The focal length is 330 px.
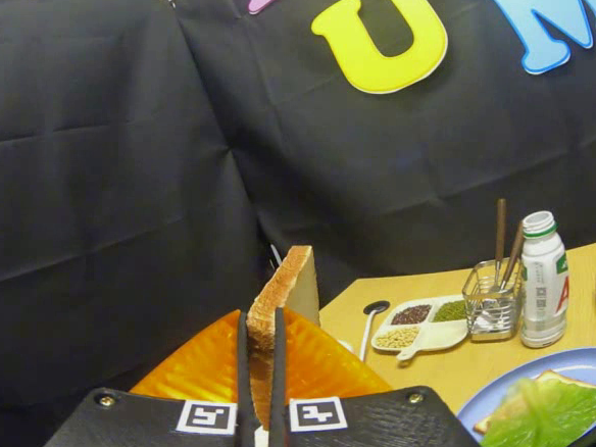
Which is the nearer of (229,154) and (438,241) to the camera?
(438,241)

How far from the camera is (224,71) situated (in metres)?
0.998

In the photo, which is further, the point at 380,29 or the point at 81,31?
the point at 81,31

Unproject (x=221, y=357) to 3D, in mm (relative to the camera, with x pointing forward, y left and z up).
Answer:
(106, 24, -54)

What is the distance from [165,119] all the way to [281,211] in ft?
1.603

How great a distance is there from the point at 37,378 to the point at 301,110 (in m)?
1.092

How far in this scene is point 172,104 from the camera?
3.125 feet

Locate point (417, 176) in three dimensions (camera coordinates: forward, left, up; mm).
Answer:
(723, -275, 116)

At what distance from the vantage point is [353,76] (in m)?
0.739

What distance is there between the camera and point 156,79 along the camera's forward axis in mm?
936

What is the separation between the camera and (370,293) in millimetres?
723

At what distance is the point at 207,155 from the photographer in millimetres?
997

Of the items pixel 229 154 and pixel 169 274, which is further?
pixel 229 154

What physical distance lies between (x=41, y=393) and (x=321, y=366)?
0.909m

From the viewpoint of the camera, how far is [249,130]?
99.9 cm

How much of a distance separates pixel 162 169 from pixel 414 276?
74.5 centimetres

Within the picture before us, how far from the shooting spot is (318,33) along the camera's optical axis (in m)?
0.756

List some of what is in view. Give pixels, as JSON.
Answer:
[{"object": "white bottle", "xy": [543, 294]}, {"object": "yellow table", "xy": [594, 332]}, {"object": "leafy greens", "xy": [540, 421]}]
